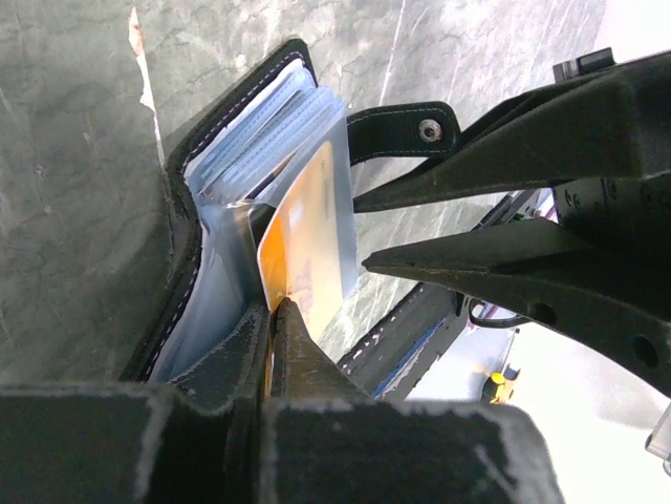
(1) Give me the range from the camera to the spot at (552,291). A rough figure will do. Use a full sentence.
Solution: From the viewpoint of this photo, the spot at (552,291) is 13 centimeters away.
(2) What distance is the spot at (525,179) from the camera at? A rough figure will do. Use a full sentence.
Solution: The distance between the lens and the spot at (525,179) is 13 centimeters.
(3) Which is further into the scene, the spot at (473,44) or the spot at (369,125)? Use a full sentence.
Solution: When the spot at (473,44) and the spot at (369,125) are compared by camera distance, the farther is the spot at (473,44).
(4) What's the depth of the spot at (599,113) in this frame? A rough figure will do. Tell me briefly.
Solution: The camera depth at the spot at (599,113) is 10 centimeters.
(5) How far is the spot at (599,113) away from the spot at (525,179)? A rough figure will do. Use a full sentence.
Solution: The distance of the spot at (599,113) from the spot at (525,179) is about 3 centimeters.
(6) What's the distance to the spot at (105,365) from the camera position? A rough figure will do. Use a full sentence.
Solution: As far as I can tell, the spot at (105,365) is 13 centimeters from the camera.
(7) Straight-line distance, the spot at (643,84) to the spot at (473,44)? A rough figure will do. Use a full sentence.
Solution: The distance from the spot at (643,84) to the spot at (473,44) is 20 centimeters.
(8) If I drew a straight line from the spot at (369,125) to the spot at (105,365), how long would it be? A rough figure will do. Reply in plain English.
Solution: Straight-line distance, the spot at (369,125) to the spot at (105,365): 13 centimeters.
